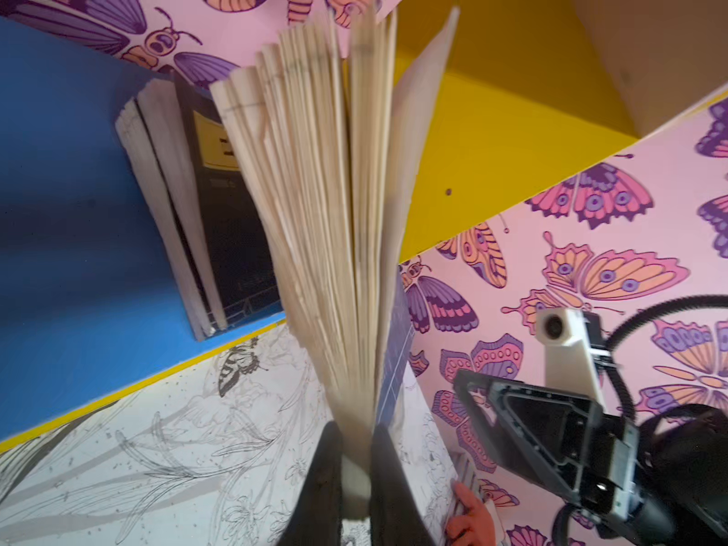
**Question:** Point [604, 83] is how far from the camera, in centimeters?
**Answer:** Its depth is about 21.8 cm.

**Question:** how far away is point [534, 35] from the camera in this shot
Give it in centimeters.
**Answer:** I'd estimate 23.3 cm.

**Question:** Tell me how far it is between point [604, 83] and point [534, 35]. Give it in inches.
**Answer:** Estimated: 2.4 in.

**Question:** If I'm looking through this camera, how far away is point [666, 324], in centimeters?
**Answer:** 49.9 cm.

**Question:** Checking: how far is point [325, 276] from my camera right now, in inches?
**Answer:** Estimated at 3.1 in.

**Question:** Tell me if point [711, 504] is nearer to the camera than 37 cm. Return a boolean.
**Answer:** True

